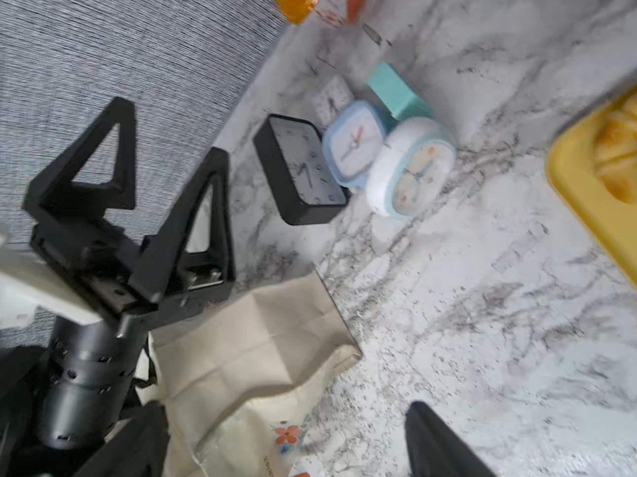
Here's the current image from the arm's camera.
Suppose a haze effect is added that grows stronger toward the top of the picture; which of the mint-green clock @ <395, 92> or the black rectangular clock @ <303, 170> looks hazier? The mint-green clock
Were the small white square clock @ <335, 97> moved across to the gripper's other side, would it appear right of the gripper in the image? No
If the camera image were mistakenly flipped horizontally, would the blue square clock @ <354, 148> appear to the left or right of the gripper? Left
